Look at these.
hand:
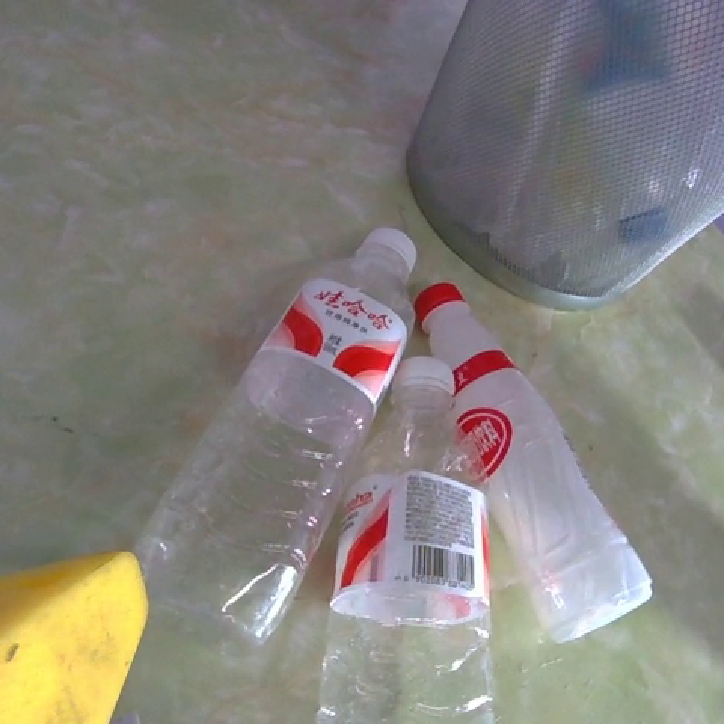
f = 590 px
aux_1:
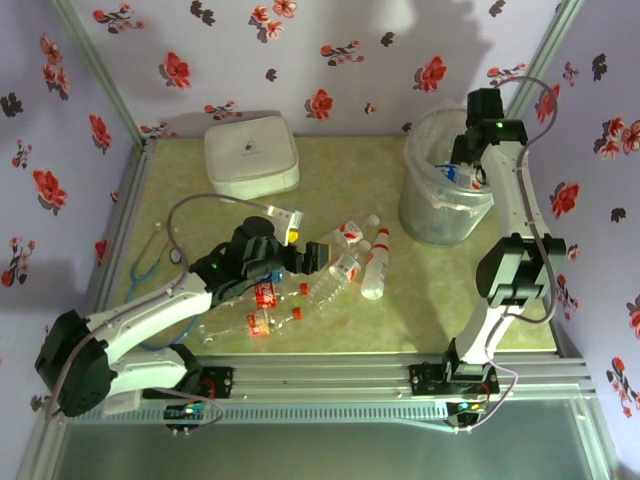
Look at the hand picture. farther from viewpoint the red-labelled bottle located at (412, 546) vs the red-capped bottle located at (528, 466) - the red-capped bottle
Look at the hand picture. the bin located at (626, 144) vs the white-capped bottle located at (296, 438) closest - the white-capped bottle
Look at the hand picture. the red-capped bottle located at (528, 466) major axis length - 0.203 m
